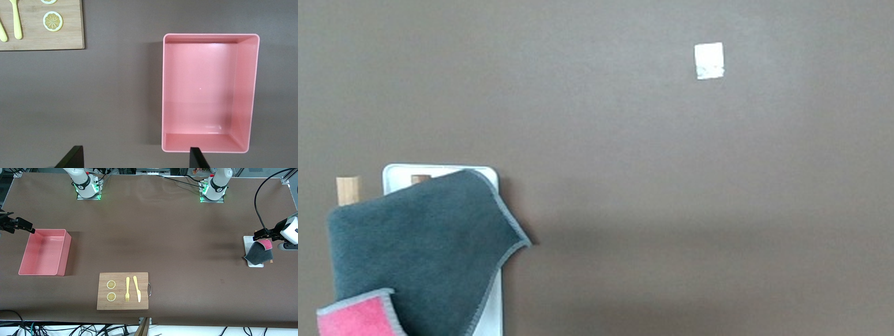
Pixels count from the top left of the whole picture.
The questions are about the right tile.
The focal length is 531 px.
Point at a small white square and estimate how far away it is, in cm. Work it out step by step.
Pixel: (709, 61)
Opposite edges: (708, 44), (711, 78)
Apparent span = sqrt((711 - 708)**2 + (78 - 44)**2) = 34 px
Actual span ~ 3.0 cm
Distance from the camera = focal length * actual span / apparent span = 531 * 3.0 / 34 = 46.9 cm
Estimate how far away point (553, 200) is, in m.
0.507
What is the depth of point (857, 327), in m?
0.538
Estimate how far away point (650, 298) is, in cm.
52.8
